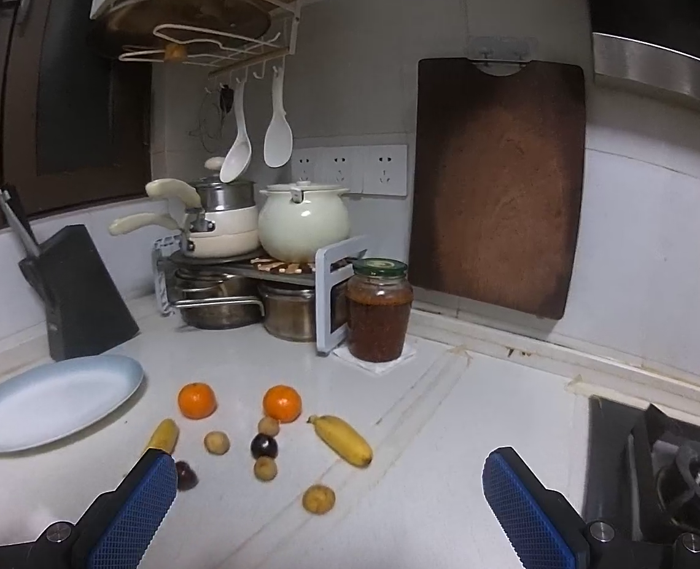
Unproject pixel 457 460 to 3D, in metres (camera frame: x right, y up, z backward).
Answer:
(0.116, -0.181, -0.356)

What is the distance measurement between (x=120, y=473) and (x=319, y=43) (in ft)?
2.547

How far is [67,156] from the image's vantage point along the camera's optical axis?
0.586 meters

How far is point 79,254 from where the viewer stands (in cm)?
50.4

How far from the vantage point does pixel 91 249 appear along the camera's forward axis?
52.4 centimetres

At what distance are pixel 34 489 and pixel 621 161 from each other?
841 millimetres

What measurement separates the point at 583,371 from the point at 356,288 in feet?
1.266

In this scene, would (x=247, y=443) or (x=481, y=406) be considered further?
(x=481, y=406)

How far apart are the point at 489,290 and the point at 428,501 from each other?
352 mm

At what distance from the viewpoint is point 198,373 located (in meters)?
0.517

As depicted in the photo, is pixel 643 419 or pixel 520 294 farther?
pixel 520 294

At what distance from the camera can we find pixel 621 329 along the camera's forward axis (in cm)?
47.6

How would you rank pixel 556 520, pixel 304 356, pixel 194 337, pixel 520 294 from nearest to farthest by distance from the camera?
pixel 556 520
pixel 520 294
pixel 304 356
pixel 194 337

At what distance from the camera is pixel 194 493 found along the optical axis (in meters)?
0.293

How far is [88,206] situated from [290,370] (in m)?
0.560

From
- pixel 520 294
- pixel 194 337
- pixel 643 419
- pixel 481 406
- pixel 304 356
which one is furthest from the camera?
pixel 194 337

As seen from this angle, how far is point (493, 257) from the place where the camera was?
55.0cm

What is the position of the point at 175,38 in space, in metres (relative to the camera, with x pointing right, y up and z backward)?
(-0.263, 0.404, -0.462)

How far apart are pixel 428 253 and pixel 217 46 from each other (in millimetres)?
515

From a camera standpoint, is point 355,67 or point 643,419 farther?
point 355,67

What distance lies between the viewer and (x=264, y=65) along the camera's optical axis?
61.2cm

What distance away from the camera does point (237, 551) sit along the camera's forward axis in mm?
236

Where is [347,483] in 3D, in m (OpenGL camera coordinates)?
(0.000, -0.187, -0.325)
